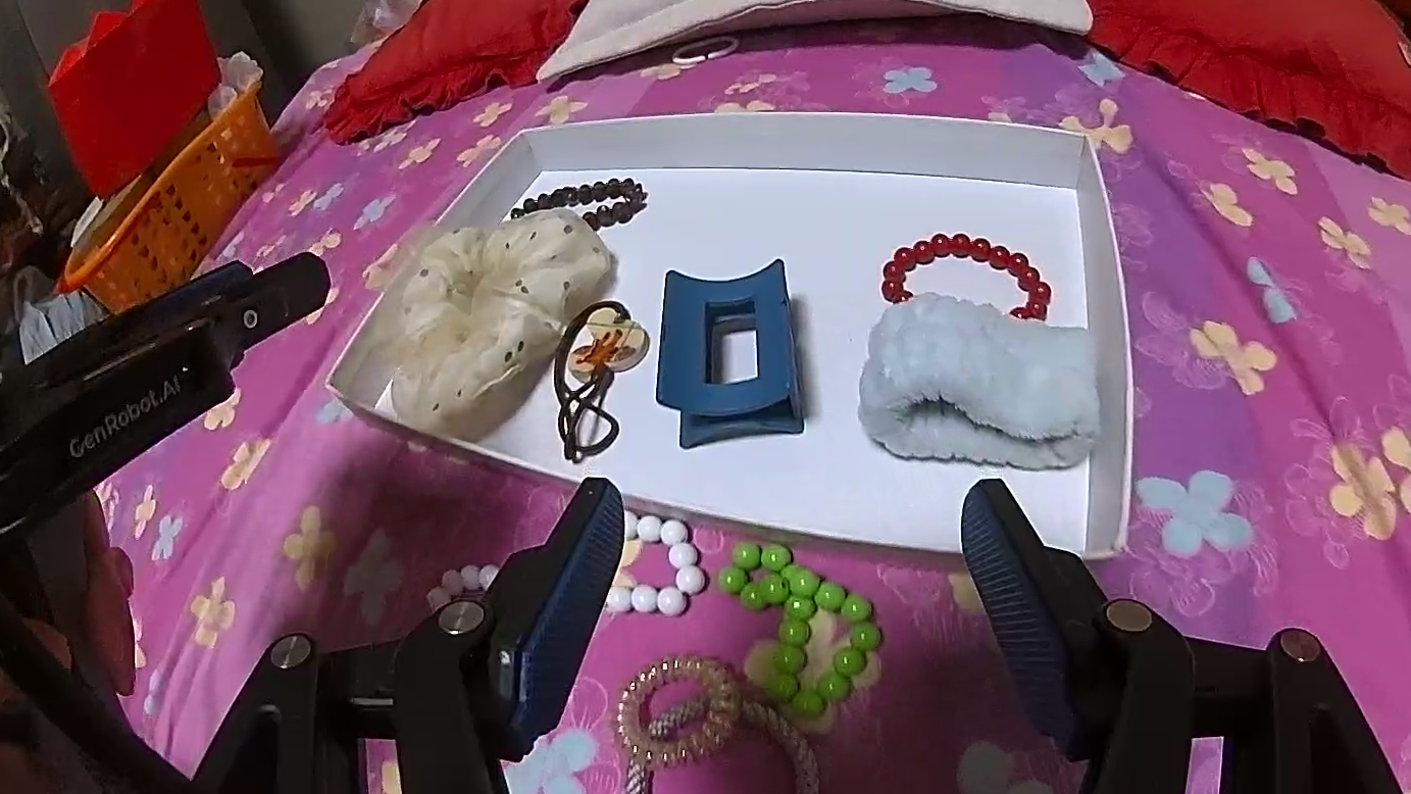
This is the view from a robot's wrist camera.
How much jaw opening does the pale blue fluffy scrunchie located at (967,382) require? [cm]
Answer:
Approximately 5 cm
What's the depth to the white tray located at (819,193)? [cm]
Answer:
Approximately 32 cm
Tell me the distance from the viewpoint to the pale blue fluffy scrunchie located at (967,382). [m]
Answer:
Approximately 0.18 m
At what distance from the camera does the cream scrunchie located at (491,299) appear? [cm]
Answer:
Approximately 27 cm
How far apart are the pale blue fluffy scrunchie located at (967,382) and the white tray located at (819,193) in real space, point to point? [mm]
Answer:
Approximately 162 mm
